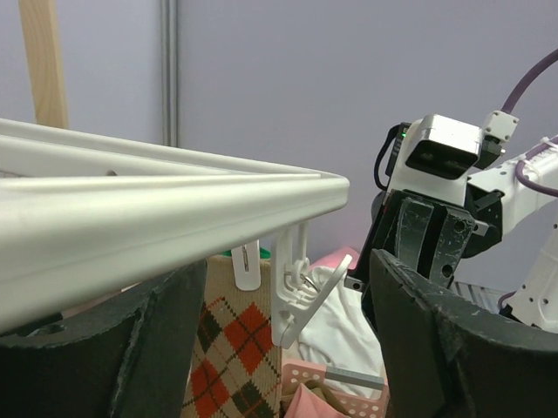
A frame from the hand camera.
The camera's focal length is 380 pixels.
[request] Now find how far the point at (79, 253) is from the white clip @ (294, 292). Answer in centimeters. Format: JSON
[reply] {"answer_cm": 10.3}
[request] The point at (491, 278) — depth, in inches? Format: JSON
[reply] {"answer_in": 34.7}
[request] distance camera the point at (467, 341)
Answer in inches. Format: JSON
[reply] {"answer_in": 2.6}
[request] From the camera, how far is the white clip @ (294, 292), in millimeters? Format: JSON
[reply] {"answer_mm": 152}
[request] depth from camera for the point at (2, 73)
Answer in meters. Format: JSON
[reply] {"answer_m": 0.505}
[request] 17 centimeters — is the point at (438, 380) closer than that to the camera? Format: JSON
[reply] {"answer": true}
